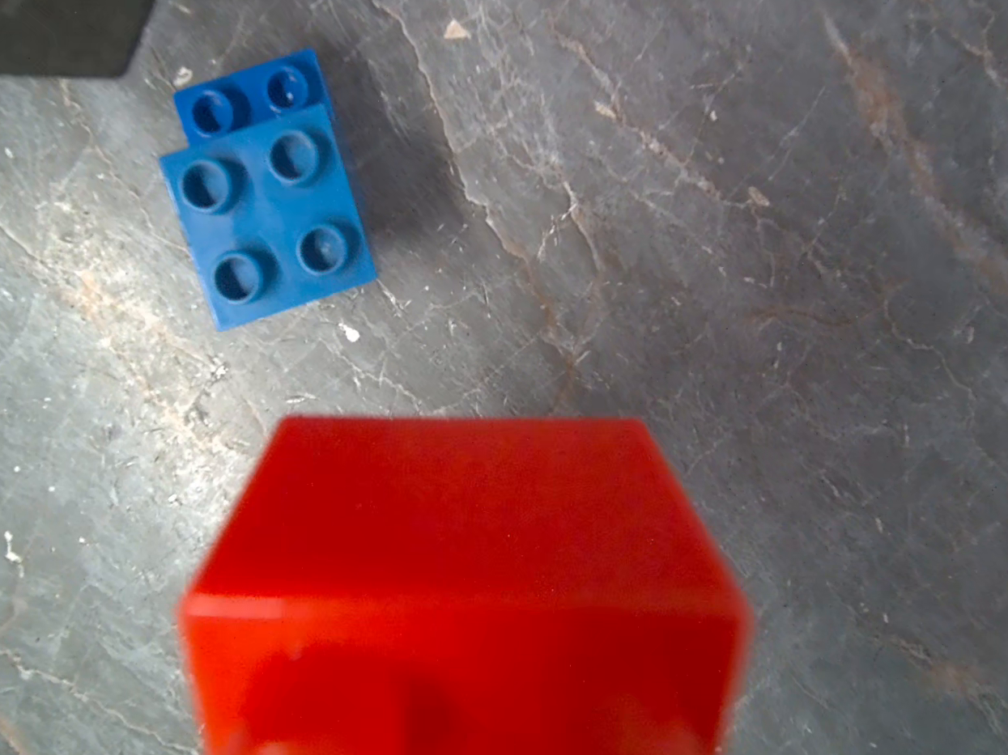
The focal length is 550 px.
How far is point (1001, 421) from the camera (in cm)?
15.8
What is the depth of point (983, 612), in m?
0.17
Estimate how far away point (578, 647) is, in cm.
4.7
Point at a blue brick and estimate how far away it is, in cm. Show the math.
Position in the image: (260, 178)
Edges: (228, 76), (300, 304)
Apparent size = √((300 - 228)² + (304 - 76)²) = 239 px
Actual size ≈ 4.6 cm
Depth = focal length · actual size / apparent size = 550 · 4.6 / 239 = 10.6 cm
